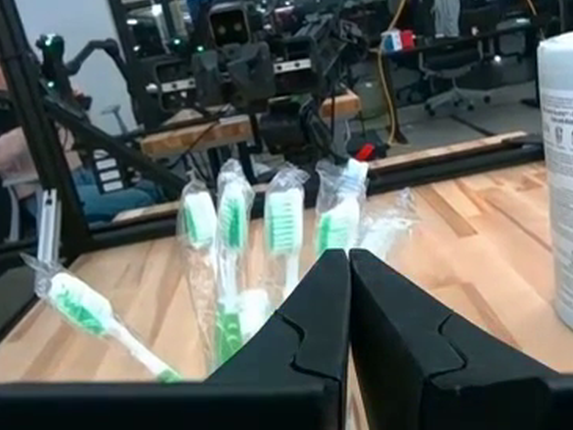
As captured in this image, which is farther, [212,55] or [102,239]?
[102,239]

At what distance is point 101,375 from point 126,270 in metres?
0.238

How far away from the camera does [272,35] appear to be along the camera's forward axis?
0.583 meters

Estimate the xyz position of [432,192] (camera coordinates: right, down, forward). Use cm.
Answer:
(20.8, -3.3, 72.3)

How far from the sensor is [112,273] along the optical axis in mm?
695

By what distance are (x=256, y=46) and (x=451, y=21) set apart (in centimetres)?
430.6

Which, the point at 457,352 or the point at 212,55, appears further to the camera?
the point at 212,55

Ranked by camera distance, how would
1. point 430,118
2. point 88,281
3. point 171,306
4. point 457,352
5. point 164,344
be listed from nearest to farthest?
point 457,352, point 164,344, point 171,306, point 88,281, point 430,118

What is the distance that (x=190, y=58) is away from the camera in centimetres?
57.1

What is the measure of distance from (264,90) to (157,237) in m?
0.333

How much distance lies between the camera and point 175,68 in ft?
1.887

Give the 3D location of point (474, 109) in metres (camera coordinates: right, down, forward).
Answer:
(1.765, -0.994, 4.682)

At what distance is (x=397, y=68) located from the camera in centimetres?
462.8

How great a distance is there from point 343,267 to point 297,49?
510mm

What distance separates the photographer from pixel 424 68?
457.5 centimetres

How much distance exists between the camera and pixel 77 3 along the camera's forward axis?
3.624 meters

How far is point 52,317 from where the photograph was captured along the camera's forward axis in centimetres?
60.2

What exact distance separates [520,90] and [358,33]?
428.8 centimetres

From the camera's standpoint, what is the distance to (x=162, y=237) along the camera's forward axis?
783 millimetres

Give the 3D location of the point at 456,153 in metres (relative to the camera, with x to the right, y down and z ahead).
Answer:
(0.275, -0.101, 0.815)

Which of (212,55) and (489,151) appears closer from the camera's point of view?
(212,55)

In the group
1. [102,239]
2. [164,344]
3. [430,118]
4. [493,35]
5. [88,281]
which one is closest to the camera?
[164,344]

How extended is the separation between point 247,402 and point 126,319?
0.556 m
